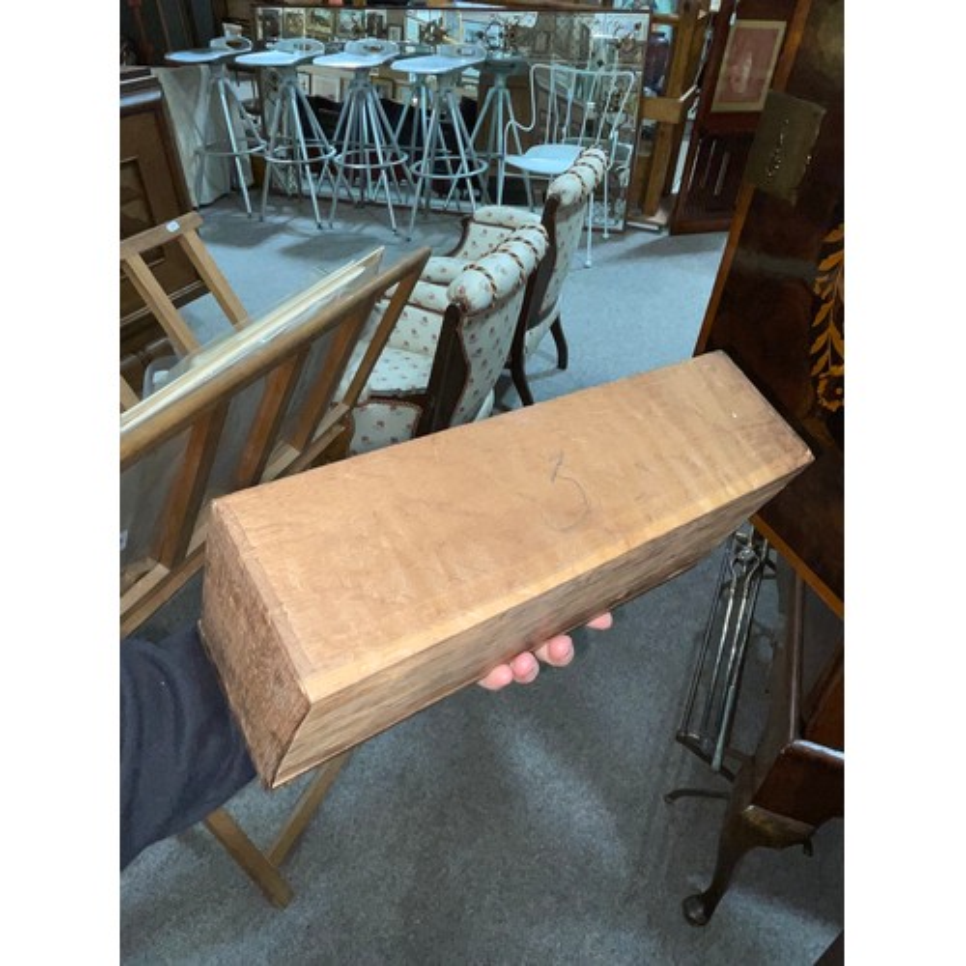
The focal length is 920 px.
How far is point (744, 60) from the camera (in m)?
3.274
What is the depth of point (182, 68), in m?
3.558
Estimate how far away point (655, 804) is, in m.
1.644
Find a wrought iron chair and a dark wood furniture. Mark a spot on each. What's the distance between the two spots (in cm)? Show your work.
Wrought iron chair: at (570, 128), depth ≈ 379.6 cm
Dark wood furniture: at (147, 211), depth ≈ 213.5 cm
Offset across the image ≈ 140.9 cm
Depth offset = 379.6 − 213.5 = 166.1 cm
Straight-line distance = √(offset across the image² + depth offset²) = √(140.9² + 166.1²) = 217.8 cm
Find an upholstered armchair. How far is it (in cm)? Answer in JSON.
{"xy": [555, 265], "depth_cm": 235.6}
